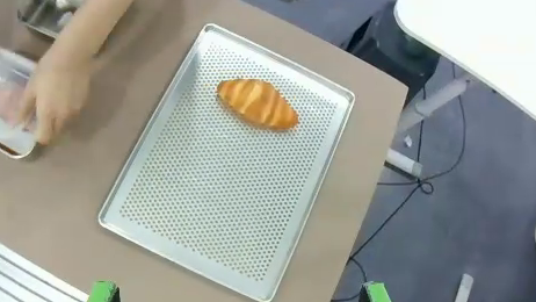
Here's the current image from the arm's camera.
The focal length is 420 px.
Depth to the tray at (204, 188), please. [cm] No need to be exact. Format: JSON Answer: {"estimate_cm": 68}
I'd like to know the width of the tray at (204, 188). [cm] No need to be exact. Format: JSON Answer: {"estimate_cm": 31}
